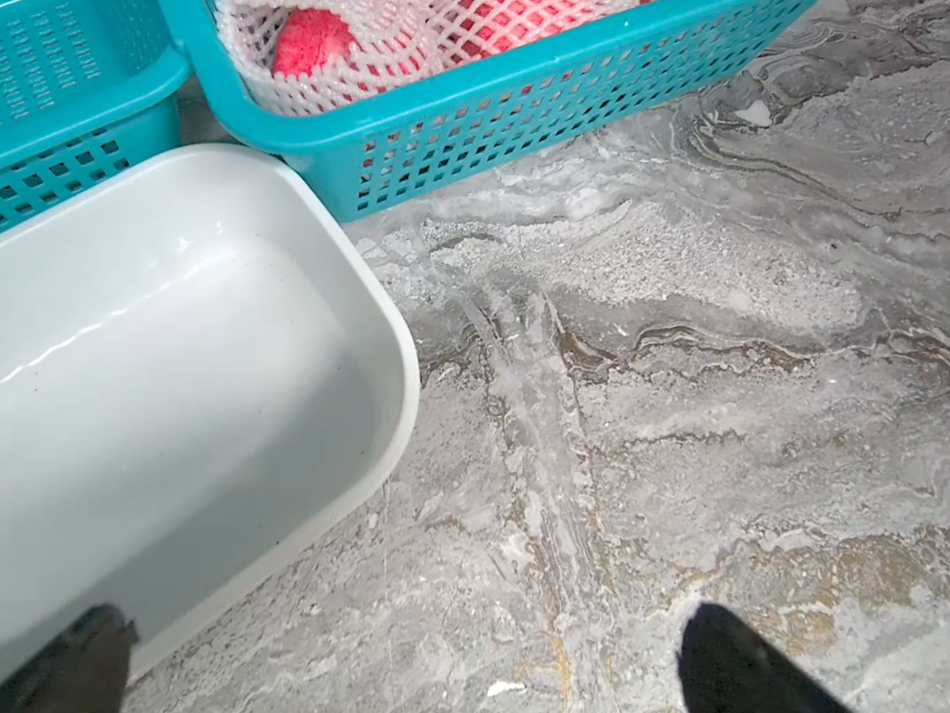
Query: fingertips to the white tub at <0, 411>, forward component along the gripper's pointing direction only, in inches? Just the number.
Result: 6.0
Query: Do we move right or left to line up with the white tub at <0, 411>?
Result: left
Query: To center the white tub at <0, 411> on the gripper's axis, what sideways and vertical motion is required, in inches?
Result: left by 7.3, then down by 2.6
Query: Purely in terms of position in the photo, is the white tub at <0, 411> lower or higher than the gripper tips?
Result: higher
